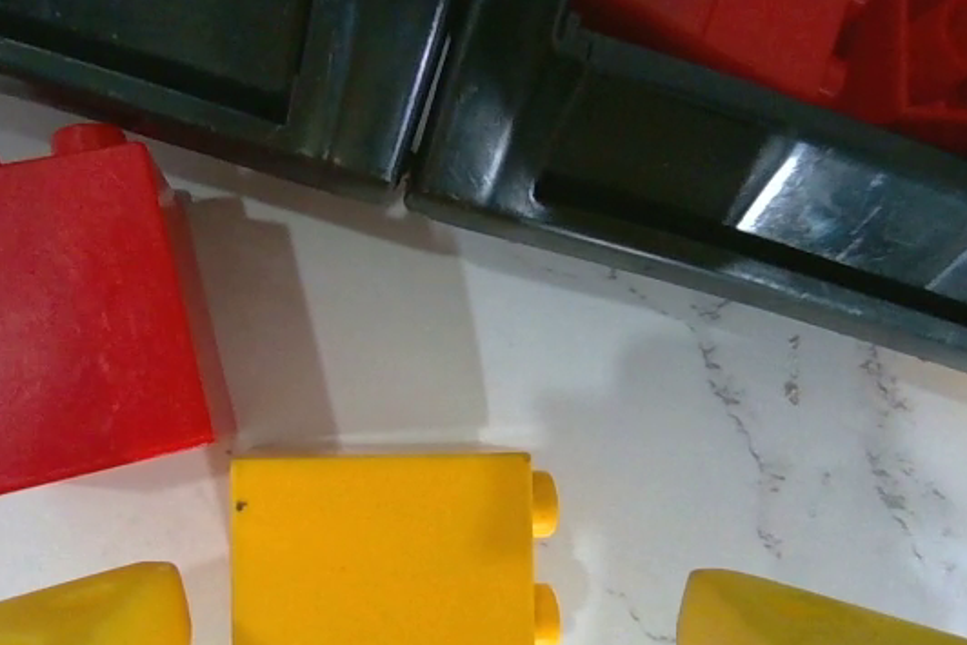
### If the arm must approach the loose red brick at <39, 324> from the side without crossing over the loose yellow brick at <384, 576> in the image, should it come from the right or left?
[a] right
[b] left
[b] left

### To line the loose red brick at <39, 324> up vertically with the loose yellow brick at <384, 576> in the picture, must the loose red brick at <39, 324> slide to the left?
[a] no
[b] yes
[a] no

